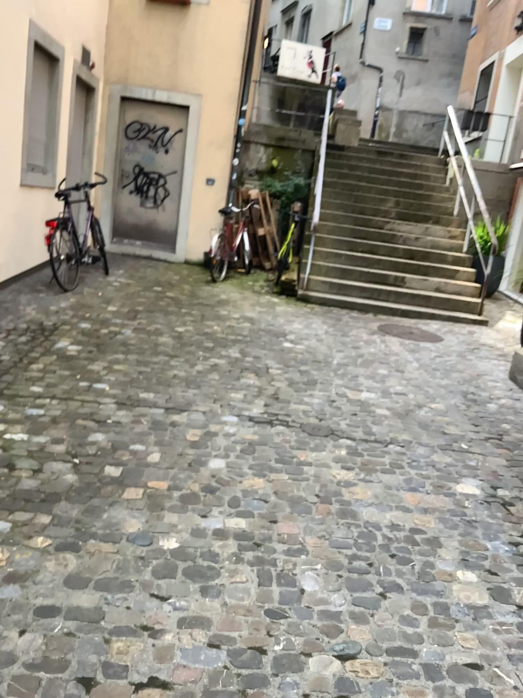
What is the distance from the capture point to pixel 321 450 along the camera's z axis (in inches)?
130

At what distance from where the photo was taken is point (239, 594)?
214 centimetres

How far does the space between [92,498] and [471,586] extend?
1.62 m

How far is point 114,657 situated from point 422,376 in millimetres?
3488

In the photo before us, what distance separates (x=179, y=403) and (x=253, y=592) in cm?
165

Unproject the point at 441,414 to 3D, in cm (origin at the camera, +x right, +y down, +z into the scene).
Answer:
(123, 50, 400)

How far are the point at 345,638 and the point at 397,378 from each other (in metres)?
2.80

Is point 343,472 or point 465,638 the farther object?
point 343,472

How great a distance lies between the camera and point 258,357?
184 inches

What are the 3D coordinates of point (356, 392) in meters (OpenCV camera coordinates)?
(0.69, 0.37, 4.20)

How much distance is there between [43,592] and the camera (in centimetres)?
205

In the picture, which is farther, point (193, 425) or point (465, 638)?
point (193, 425)

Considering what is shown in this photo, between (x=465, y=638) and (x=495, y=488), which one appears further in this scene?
(x=495, y=488)

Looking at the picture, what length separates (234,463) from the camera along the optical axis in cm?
304

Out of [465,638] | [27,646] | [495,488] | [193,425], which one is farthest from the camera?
[193,425]

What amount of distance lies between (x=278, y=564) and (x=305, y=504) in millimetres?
468

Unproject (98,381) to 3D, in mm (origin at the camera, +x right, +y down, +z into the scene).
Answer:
(-1055, 262, 3801)

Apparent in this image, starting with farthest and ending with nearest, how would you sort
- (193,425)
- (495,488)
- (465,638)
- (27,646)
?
1. (193,425)
2. (495,488)
3. (465,638)
4. (27,646)

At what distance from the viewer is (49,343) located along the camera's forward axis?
14.3ft

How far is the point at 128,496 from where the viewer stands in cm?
264

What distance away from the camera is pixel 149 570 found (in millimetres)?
2207

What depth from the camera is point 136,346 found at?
4.52 metres

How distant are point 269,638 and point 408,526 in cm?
96
